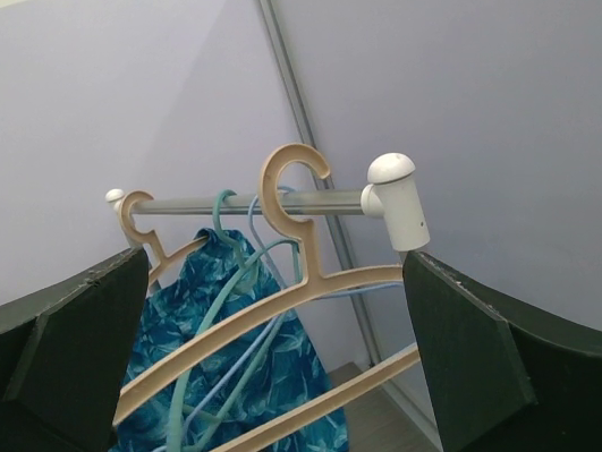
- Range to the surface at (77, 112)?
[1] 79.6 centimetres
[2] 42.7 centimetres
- [1] 79.6 centimetres
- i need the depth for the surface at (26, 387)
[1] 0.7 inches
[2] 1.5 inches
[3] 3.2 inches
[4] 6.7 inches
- [3] 3.2 inches
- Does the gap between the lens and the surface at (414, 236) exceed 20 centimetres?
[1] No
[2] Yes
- [2] Yes
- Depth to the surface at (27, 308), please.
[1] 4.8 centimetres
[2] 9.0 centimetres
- [2] 9.0 centimetres
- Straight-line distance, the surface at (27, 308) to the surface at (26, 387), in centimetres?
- 1.7 centimetres.
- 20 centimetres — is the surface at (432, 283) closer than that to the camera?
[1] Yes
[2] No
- [1] Yes
